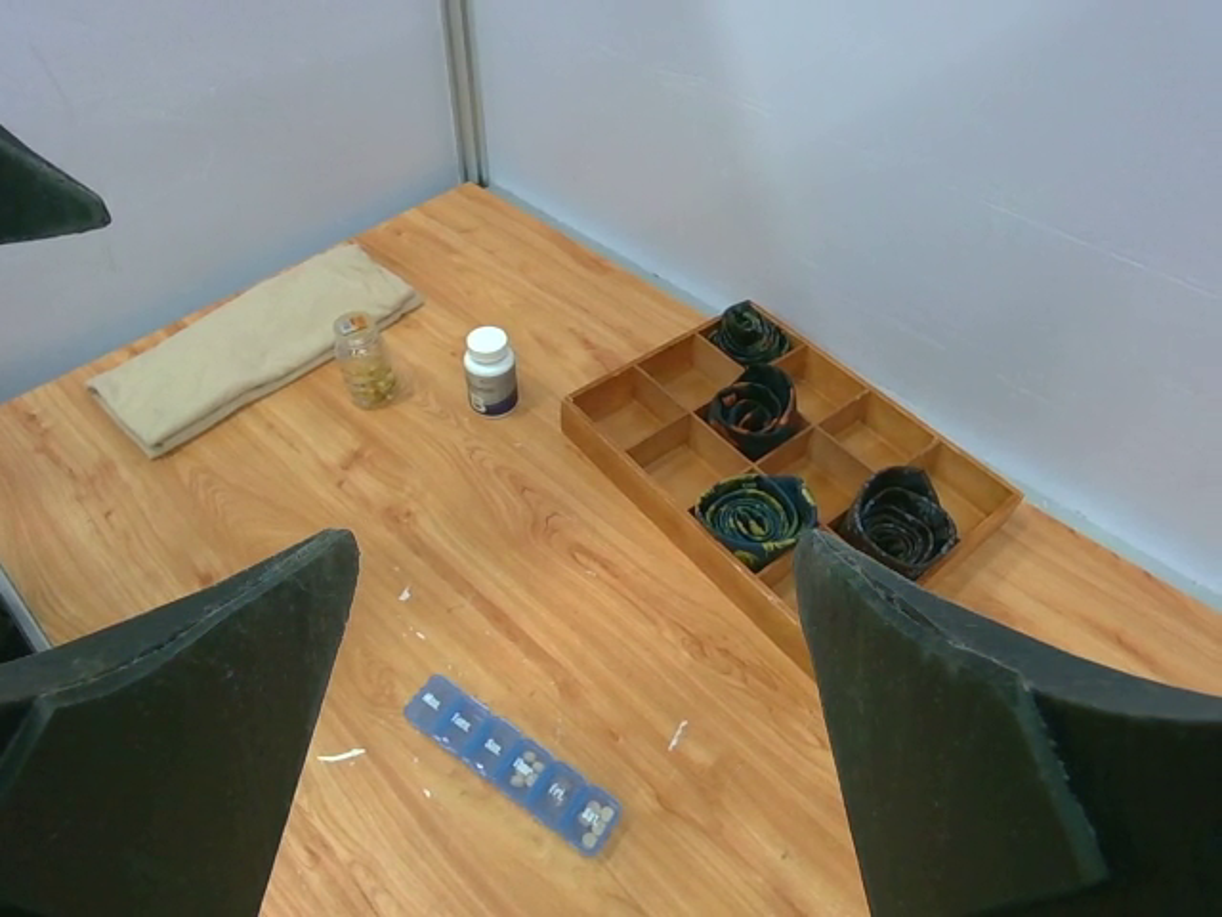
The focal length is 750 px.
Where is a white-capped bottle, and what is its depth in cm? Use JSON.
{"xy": [489, 371], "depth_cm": 72.0}
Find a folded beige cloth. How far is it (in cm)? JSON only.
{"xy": [249, 344], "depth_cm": 79.2}
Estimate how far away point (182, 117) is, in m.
0.771
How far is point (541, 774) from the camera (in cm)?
51.5
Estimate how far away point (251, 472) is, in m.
0.710
